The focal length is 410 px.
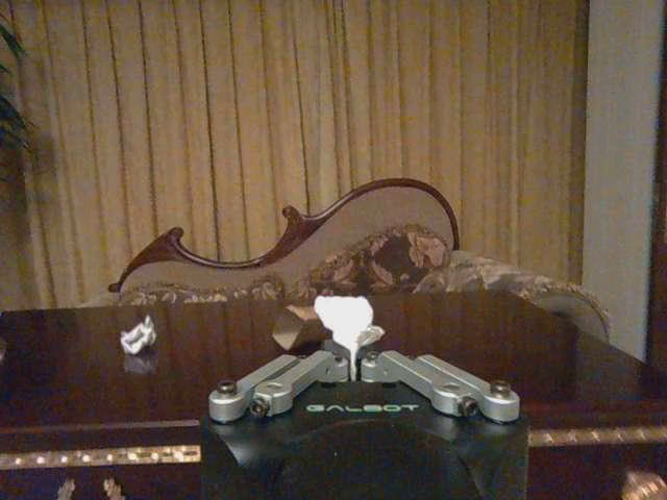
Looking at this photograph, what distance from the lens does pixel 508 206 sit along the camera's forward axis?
8.270 feet

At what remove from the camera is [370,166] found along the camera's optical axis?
2450mm

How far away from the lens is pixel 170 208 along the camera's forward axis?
97.53 inches

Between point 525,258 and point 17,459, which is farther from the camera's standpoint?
point 525,258

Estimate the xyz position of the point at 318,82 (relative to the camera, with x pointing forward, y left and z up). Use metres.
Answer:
(2.385, 0.061, 1.003)

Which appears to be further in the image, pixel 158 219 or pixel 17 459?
pixel 158 219

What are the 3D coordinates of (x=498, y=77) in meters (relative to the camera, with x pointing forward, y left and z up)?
(2.417, -1.016, 1.052)

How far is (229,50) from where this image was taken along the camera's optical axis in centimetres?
235.7

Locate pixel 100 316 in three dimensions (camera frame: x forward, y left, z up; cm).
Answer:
(73.9, 41.7, -11.5)

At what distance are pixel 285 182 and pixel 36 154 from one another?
148.7 centimetres

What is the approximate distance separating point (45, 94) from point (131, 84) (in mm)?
511

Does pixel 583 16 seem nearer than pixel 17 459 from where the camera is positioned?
No

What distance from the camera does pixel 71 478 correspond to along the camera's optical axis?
390 millimetres

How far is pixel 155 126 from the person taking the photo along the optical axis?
94.51 inches

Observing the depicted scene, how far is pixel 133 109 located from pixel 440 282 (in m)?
2.063

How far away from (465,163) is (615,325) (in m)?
1.179

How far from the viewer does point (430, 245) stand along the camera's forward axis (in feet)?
5.618

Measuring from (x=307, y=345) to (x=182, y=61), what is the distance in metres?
2.343

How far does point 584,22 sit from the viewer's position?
2.379 metres

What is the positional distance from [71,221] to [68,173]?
0.288 m

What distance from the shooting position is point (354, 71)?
2391mm
